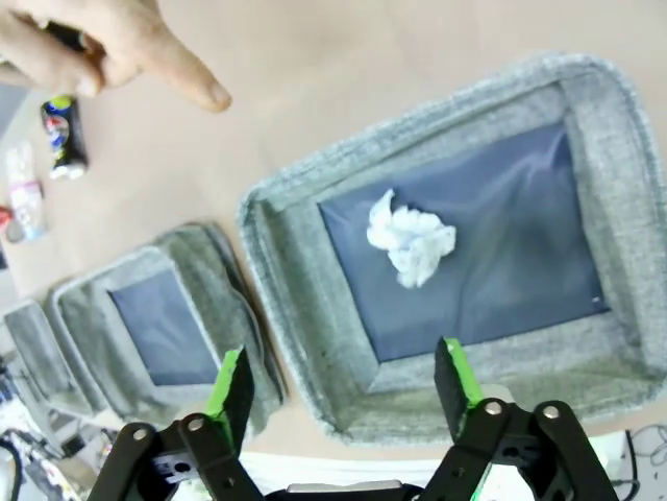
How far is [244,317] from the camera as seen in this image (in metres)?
0.37

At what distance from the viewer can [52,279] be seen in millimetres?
572

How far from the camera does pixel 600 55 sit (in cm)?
20.3

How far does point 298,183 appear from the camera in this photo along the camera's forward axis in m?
0.27

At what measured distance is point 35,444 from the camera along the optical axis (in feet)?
5.18

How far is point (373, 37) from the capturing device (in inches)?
10.47

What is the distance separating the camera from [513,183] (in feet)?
0.83

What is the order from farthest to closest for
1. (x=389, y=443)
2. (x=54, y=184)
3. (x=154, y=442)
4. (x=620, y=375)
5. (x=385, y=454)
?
1. (x=54, y=184)
2. (x=385, y=454)
3. (x=389, y=443)
4. (x=620, y=375)
5. (x=154, y=442)

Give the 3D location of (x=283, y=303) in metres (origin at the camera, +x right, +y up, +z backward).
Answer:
(-0.038, -0.034, -0.295)

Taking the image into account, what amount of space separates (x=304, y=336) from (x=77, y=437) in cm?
225.8

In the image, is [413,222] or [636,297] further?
[413,222]

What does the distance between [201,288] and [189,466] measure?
25.9cm

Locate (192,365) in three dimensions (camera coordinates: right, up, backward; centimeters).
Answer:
(-18.0, -13.7, -45.6)

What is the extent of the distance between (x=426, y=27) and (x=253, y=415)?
376mm

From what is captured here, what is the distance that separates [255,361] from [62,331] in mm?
359

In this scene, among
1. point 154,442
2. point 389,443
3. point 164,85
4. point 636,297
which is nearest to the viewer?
point 154,442

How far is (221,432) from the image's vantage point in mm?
92

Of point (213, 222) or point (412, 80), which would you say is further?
point (213, 222)

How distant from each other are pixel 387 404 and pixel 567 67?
0.29 meters

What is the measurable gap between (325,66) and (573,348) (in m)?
0.31

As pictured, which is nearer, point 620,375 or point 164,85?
point 620,375

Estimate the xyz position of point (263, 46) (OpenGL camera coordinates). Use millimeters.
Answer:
(-62, 190, -301)

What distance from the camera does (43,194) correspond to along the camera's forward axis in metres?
0.51
